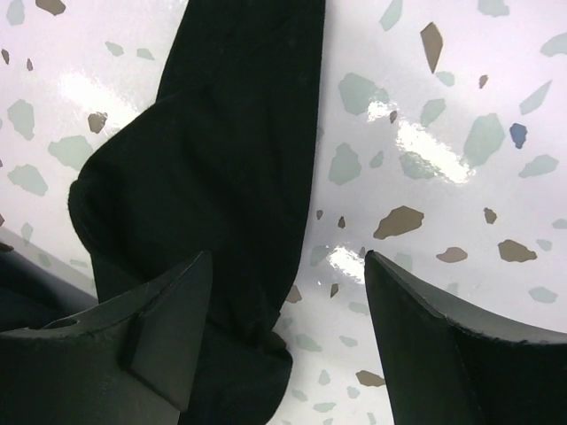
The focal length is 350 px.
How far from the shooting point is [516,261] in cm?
17.0

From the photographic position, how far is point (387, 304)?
0.384 feet

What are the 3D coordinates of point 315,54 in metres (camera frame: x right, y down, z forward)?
(0.010, -0.067, 0.143)

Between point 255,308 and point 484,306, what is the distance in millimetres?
119

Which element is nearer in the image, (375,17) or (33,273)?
(375,17)

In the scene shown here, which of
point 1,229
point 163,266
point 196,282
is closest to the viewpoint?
point 196,282

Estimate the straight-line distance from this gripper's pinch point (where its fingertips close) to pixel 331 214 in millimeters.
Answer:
37

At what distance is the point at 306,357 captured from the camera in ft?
0.676

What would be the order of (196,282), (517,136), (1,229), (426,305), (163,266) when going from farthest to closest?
(1,229) → (163,266) → (517,136) → (196,282) → (426,305)

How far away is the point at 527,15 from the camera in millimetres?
134

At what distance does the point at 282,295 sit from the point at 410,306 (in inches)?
3.90

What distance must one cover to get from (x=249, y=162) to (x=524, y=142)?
0.122m

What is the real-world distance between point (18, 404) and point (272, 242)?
0.426ft

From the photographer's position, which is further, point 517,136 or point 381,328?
point 517,136

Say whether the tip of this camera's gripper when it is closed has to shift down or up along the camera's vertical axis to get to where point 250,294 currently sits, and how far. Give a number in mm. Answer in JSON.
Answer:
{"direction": "down", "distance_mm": 21}

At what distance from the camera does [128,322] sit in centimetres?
7.6

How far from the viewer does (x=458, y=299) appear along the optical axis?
0.095m

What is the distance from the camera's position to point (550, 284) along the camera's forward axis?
0.565 feet

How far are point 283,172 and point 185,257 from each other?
0.064 meters

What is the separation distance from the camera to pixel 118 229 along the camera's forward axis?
16.6 centimetres

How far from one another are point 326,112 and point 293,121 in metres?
0.016

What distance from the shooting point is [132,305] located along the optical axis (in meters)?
0.088

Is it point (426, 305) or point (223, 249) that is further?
point (223, 249)

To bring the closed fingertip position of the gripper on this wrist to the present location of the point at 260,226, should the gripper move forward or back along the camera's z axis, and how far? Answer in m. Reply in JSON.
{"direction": "forward", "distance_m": 0.022}

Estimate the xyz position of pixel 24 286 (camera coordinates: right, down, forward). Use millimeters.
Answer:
(-150, 39, 194)

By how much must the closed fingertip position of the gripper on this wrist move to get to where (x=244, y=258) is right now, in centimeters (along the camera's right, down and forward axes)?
(-2.2, 0.2, 2.3)

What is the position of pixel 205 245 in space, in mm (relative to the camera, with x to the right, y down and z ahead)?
(-41, 13, 170)
